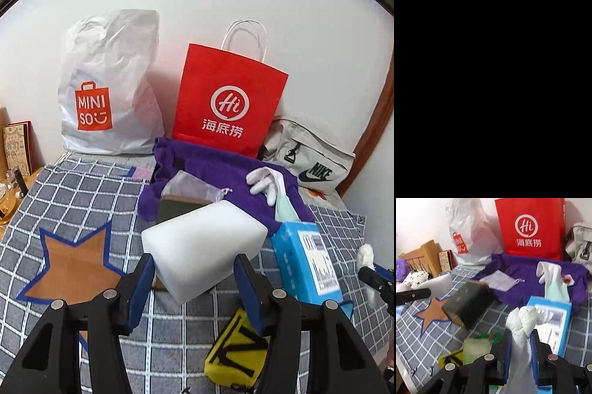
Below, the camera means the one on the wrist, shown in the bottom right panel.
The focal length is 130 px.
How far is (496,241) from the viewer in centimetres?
50.6

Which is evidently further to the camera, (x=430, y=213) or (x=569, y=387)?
(x=430, y=213)

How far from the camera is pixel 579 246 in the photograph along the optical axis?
32.5 cm

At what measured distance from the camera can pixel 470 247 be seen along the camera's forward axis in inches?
19.15

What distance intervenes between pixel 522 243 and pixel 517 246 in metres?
0.025

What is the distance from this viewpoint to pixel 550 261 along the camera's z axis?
394mm

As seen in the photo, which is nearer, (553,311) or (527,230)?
(553,311)

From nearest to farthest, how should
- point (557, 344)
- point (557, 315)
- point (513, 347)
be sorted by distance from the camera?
point (513, 347) → point (557, 344) → point (557, 315)

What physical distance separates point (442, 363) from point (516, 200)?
1.645 ft

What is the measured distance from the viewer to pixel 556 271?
29.6cm

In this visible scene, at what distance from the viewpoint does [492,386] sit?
19.0 centimetres

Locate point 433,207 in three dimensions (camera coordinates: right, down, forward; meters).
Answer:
(-0.489, -0.640, 0.703)

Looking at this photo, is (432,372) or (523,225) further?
(523,225)

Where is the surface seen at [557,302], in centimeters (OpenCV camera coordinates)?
(12.2, 1.3, 22.3)

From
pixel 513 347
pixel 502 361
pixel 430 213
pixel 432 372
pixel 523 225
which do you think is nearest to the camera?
pixel 502 361

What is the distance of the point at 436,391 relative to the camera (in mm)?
52

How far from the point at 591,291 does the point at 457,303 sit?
36.4 cm

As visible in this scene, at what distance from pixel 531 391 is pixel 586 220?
1.762 feet

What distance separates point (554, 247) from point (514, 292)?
20.6 centimetres

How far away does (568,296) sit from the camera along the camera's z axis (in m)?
0.277

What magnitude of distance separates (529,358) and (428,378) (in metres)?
0.275

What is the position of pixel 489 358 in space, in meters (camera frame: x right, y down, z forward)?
(-0.004, 0.040, 0.076)

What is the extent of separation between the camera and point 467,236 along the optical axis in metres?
0.450
